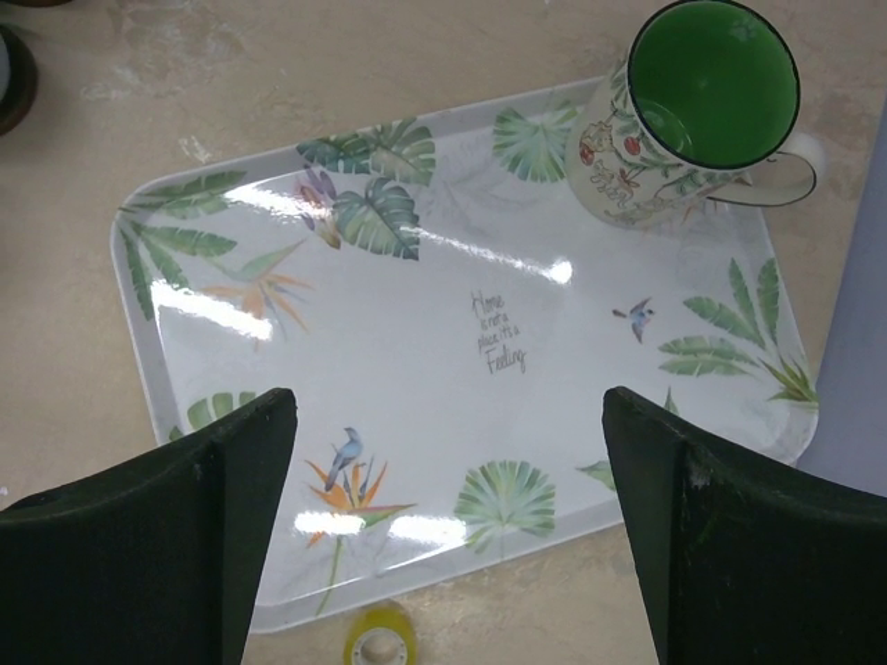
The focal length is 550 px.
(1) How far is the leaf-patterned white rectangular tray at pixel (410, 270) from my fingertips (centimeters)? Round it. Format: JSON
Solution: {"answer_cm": 24}
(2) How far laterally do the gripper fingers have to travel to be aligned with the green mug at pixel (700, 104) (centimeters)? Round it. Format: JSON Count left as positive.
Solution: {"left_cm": -17}
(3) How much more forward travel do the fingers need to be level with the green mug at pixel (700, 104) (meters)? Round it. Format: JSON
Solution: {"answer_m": 0.27}
